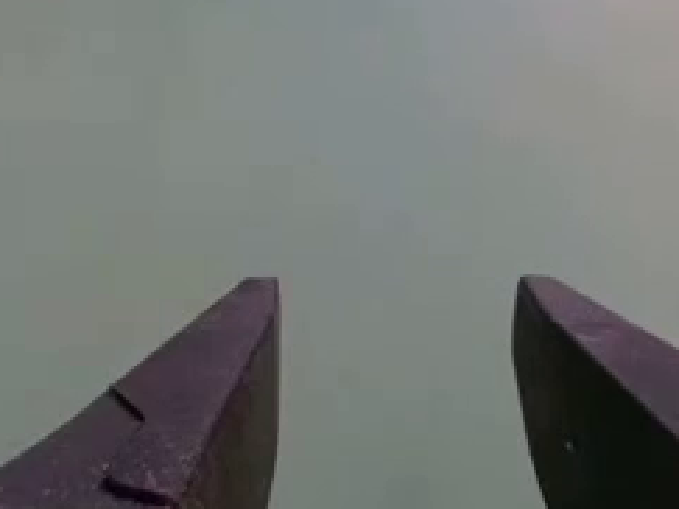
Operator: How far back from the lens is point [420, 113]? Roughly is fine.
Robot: 24 cm.
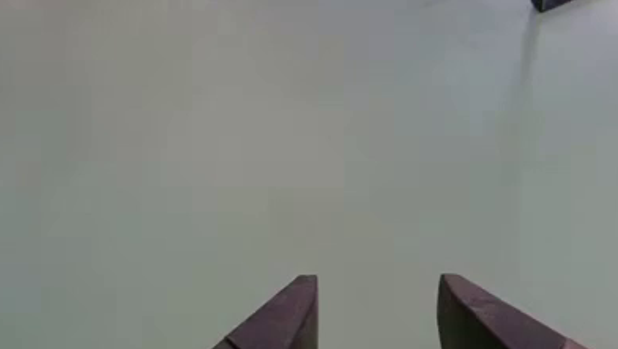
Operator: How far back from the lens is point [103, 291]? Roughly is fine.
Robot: 29 cm.
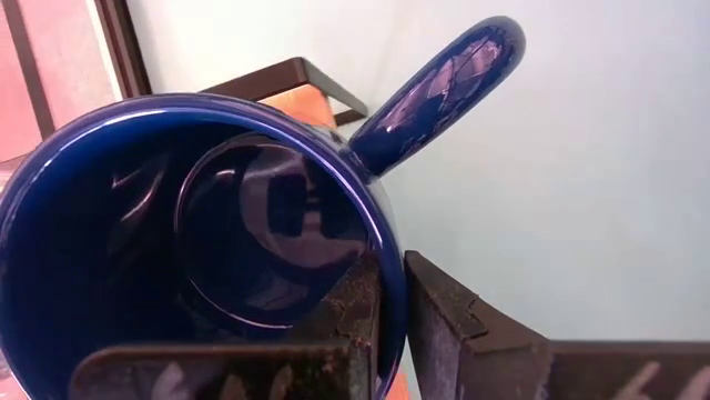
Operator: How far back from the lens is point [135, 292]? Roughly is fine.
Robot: 13 cm.
